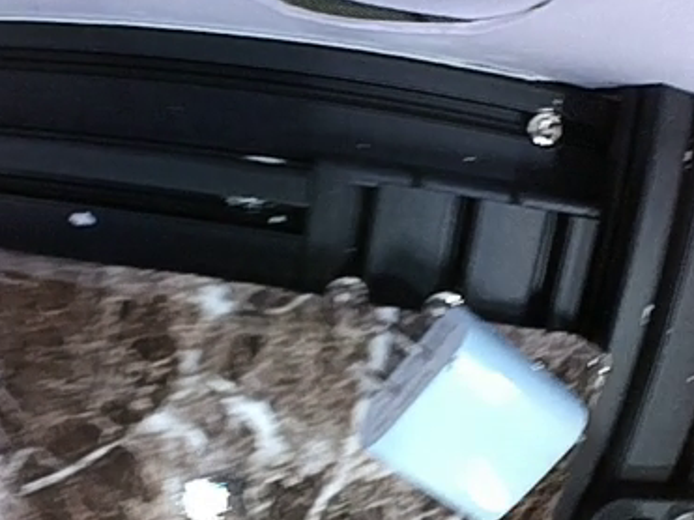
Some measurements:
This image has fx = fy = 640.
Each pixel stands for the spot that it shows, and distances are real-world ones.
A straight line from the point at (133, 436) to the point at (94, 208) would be 0.070 metres long.
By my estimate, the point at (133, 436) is 0.182 metres from the camera.
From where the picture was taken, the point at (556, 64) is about 0.171 metres away.
